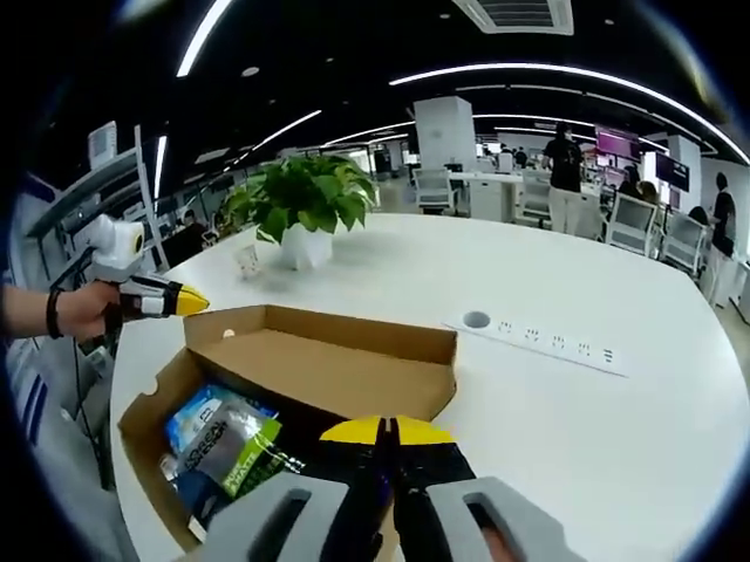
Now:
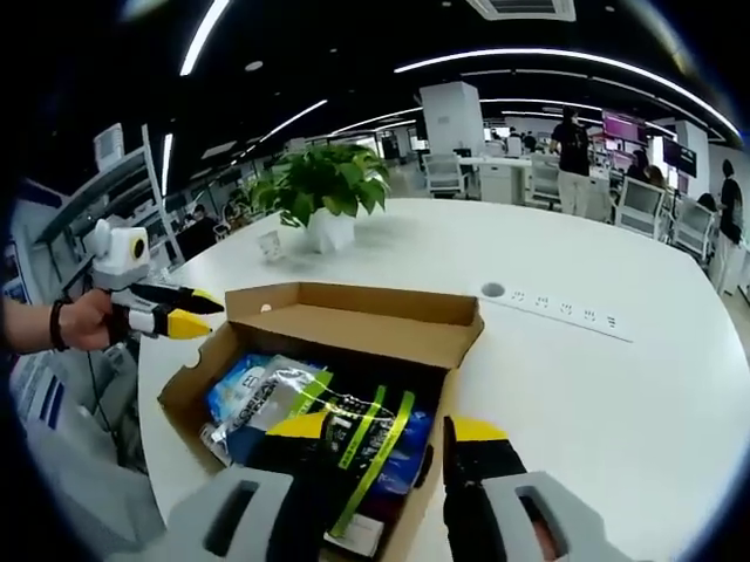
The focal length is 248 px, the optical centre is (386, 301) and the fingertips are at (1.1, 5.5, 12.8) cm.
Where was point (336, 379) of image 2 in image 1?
[284, 432]
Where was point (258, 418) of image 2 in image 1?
[206, 463]
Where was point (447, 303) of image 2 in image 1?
[424, 339]
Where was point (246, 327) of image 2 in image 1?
[202, 357]
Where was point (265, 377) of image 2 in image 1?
[216, 416]
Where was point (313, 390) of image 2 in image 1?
[260, 441]
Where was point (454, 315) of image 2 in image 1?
[432, 352]
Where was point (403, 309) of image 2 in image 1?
[376, 343]
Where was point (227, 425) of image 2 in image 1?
[180, 464]
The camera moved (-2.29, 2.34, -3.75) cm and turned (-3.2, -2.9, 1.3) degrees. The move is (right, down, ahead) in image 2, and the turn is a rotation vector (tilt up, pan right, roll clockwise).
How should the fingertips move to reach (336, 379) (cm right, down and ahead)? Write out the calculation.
In image 1: (284, 432)
Lens distortion: too large to triangulate
Depth ≈ 20.4 cm
Right of the camera ≈ -4.2 cm
Down from the camera ≈ 6.8 cm
Offset = (right, down, depth) - fingertips = (-4.2, 6.8, 20.4) - (1.1, 5.5, 12.8) = (-5.3, 1.3, 7.6) cm
Between the fingers? no
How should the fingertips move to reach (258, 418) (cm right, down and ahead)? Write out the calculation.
In image 1: (206, 463)
Lens distortion: too large to triangulate
Depth ≈ 18.2 cm
Right of the camera ≈ -11.4 cm
Down from the camera ≈ 10.4 cm
Offset = (right, down, depth) - fingertips = (-11.4, 10.4, 18.2) - (1.1, 5.5, 12.8) = (-12.5, 4.9, 5.4) cm
Between the fingers? no
